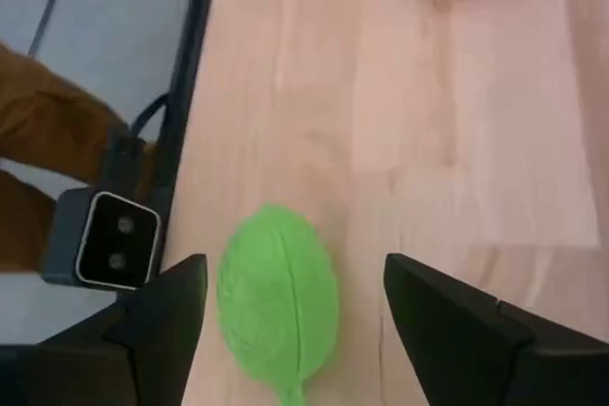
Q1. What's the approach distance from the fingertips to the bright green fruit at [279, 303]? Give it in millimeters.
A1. 12mm

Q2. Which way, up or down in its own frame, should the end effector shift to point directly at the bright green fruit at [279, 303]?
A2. down

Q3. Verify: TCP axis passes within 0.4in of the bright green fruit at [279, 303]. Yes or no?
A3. no

